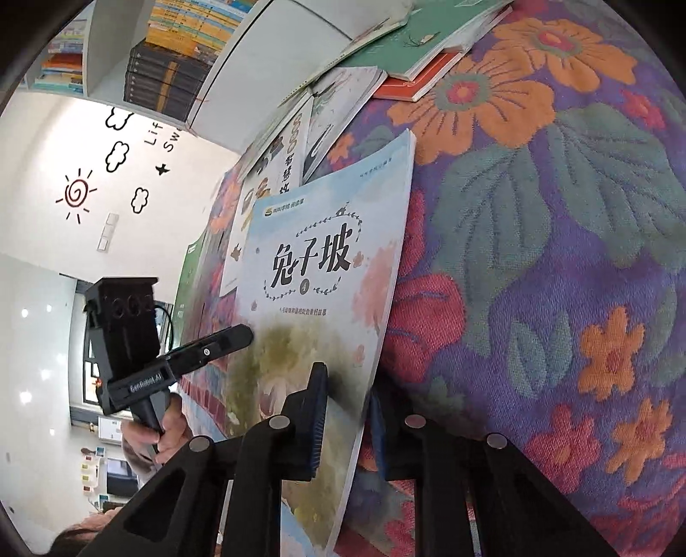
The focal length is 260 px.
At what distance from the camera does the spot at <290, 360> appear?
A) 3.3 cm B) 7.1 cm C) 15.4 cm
C

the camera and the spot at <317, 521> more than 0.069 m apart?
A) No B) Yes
B

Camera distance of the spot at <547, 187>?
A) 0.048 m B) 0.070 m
B

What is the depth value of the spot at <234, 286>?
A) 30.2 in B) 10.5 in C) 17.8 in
B

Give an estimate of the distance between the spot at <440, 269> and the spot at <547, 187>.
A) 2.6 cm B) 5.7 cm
B

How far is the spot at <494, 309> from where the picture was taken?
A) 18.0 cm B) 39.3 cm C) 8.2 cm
C

